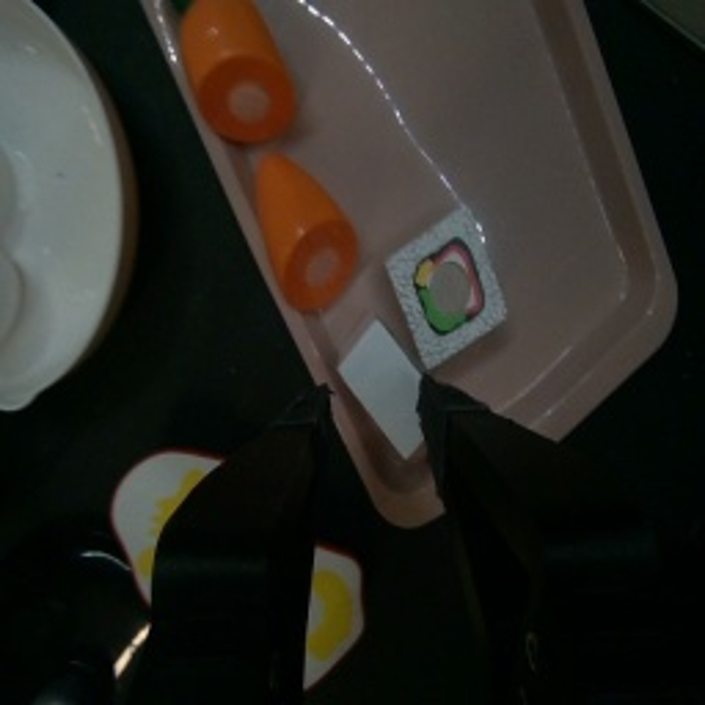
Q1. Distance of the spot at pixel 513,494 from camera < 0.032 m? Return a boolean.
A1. False

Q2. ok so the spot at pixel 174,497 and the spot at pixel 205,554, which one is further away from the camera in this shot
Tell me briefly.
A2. The spot at pixel 174,497.

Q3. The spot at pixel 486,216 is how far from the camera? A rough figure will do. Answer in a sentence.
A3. I'd say 0.22 m.

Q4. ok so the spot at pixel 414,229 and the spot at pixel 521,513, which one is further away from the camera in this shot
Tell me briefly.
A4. Looks like the spot at pixel 414,229.

